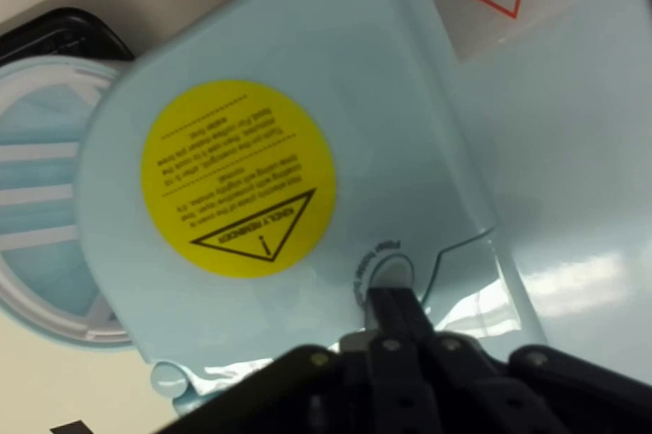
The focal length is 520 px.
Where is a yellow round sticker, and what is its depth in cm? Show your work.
Location: (239, 178)
Edge pixels: (238, 81), (238, 277)
Size in the image = 277 − 81 = 196 px
Physical size ≈ 6.5 cm
Distance = focal length × physical size / size in the image = 520 × 6.5 / 196 = 17.2 cm
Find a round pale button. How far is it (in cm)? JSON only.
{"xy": [392, 270], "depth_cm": 17.2}
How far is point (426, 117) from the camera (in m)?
0.156
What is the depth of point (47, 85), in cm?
19.4
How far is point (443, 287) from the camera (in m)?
0.172
